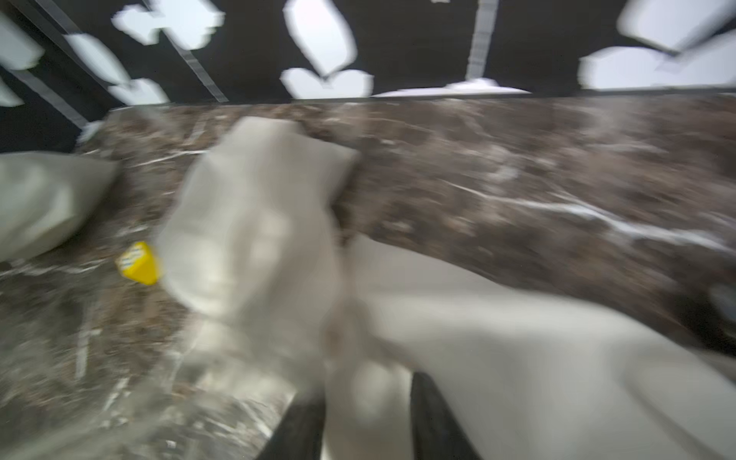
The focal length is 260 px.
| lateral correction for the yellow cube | left |
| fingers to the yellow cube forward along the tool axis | 168 mm |
